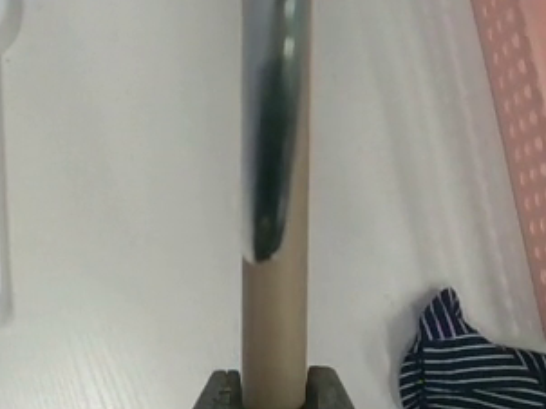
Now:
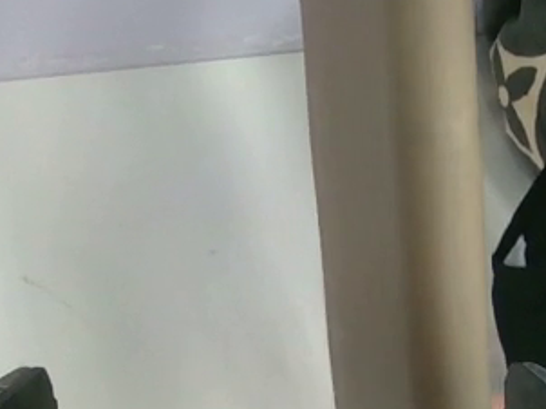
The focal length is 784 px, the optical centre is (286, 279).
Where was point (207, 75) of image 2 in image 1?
out of view
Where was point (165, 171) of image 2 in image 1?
out of view
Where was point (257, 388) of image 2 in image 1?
out of view
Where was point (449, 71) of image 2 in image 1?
moved
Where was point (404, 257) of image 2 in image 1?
moved
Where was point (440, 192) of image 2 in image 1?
moved
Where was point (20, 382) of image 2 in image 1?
on the gripper
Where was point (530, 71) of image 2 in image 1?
out of view
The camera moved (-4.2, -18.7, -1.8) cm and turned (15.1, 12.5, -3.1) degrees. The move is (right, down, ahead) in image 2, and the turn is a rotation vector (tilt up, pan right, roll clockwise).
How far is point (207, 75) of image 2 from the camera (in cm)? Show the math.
Match in image 1: out of view, so can't triangulate
Depth ≈ 61.6 cm
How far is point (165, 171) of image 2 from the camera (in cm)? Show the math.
Match in image 1: out of view, so can't triangulate
Depth ≈ 57.9 cm
